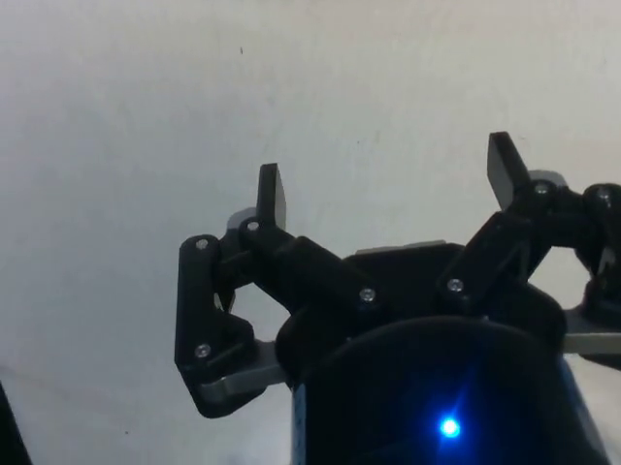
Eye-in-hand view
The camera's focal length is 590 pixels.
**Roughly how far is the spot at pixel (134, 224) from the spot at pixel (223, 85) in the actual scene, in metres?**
~0.157m.

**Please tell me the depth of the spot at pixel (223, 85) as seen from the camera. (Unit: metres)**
~0.485m.

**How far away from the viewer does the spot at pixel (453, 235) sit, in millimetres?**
~572mm.

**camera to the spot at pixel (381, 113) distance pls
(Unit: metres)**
~0.505m.

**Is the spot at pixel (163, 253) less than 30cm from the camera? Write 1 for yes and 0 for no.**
0

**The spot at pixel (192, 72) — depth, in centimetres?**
~47.8cm.

